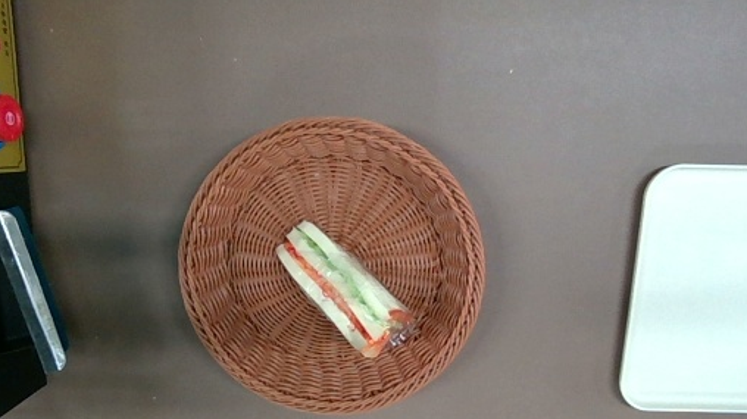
how wide is the basket near [228, 330], more than 600 millimeters?
No

What depth does the camera see the sandwich near [344, 291] at?
508 millimeters

How much distance separates the camera from the tray near [728, 291]?
588 millimeters

